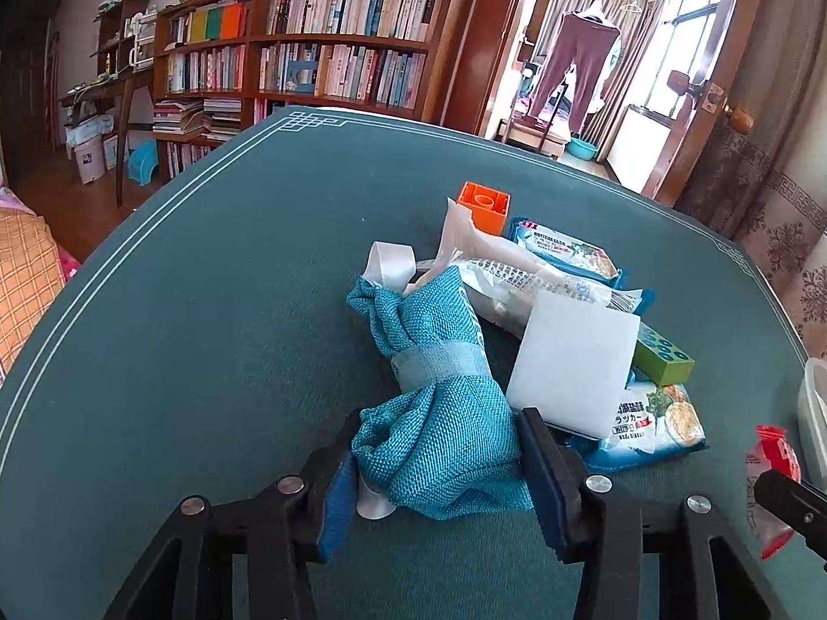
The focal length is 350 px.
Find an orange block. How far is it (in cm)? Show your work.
Location: (483, 206)
Opposite edges: (457, 200), (506, 216)
Apparent size = √((506 - 457)² + (216 - 200)²) = 52 px
Physical size ≈ 3.2 cm
Depth = focal length × physical size / apparent size = 350 × 3.2 / 52 = 21.5 cm
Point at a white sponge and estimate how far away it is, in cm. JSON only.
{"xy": [570, 369], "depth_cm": 12.6}
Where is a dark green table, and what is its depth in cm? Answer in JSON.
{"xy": [216, 323], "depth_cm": 16.0}
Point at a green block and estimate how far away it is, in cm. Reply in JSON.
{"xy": [662, 355], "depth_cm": 16.8}
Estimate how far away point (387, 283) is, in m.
0.133
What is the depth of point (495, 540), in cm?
12.2
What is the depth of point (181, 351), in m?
0.143
